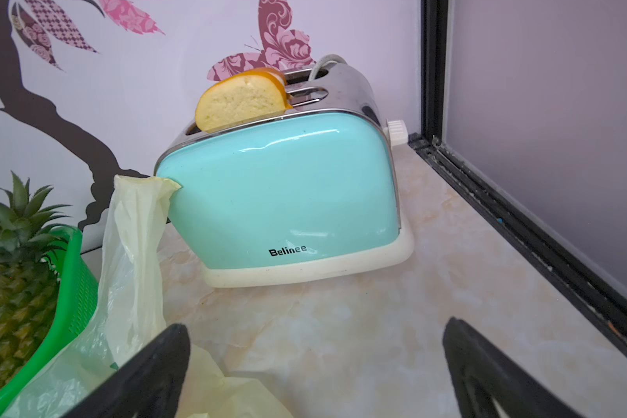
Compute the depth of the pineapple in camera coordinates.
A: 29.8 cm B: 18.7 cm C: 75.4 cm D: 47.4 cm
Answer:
A: 29.8 cm
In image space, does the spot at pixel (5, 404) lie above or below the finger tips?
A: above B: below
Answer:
B: below
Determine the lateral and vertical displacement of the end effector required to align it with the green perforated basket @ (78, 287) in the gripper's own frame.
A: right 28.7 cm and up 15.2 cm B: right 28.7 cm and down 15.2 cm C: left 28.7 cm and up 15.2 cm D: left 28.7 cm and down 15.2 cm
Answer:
D: left 28.7 cm and down 15.2 cm
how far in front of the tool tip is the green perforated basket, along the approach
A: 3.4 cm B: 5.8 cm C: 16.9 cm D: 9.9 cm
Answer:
C: 16.9 cm
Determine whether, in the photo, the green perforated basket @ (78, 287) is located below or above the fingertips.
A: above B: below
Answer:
A: above
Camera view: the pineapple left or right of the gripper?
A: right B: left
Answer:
B: left
